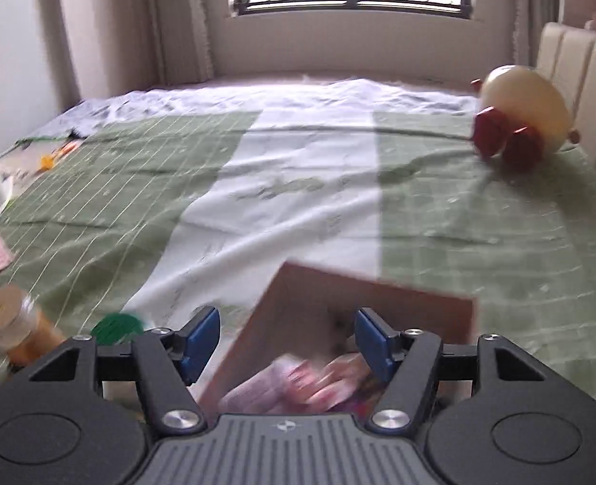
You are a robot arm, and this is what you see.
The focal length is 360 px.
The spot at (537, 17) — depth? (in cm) 121.4 cm
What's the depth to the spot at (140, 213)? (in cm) 57.1 cm
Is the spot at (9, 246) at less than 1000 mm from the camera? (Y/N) Y
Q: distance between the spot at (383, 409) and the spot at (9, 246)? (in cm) 71.2 cm
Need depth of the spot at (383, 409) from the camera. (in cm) 6.1 cm
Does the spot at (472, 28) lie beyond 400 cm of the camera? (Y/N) N
